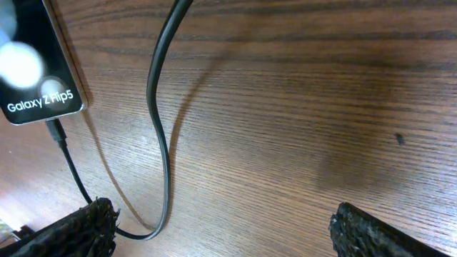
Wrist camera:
Input: Is the phone to the gripper's left or to its right?
A: right
B: left
Output: B
Input: The phone: how far in front of the fingers, along the direction the hand points?
A: 1.4cm
B: 2.9cm
C: 11.2cm
D: 5.7cm
Output: C
